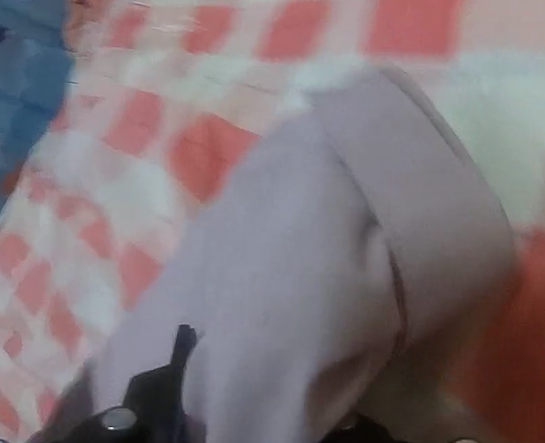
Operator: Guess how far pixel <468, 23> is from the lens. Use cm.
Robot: 16.0 cm
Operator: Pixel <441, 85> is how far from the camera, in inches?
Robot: 6.5 in
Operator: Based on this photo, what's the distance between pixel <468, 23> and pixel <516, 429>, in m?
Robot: 0.162 m
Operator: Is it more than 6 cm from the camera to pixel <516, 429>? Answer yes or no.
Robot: yes
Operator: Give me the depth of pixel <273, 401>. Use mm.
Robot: 75 mm
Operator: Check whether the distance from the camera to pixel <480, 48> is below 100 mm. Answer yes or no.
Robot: no
